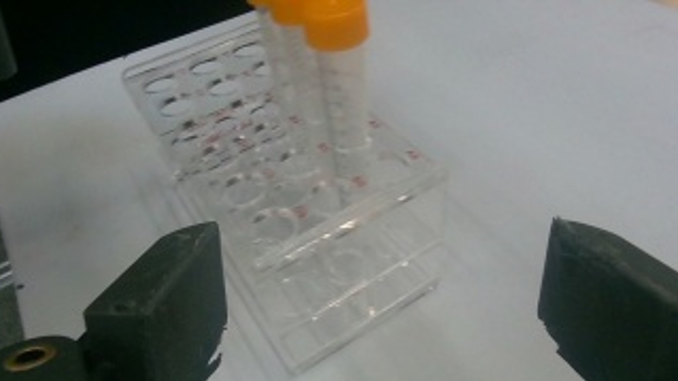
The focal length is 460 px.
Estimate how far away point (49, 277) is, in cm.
24.4
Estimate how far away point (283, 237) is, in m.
0.155
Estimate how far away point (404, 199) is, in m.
0.161
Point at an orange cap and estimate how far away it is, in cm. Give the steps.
Pixel: (336, 24)
Endpoints: (304, 25), (366, 25)
Apparent size = 366 - 304 = 62 px
Actual size ≈ 1.9 cm
Distance from the camera = focal length * actual size / apparent size = 460 * 1.9 / 62 = 14.1 cm
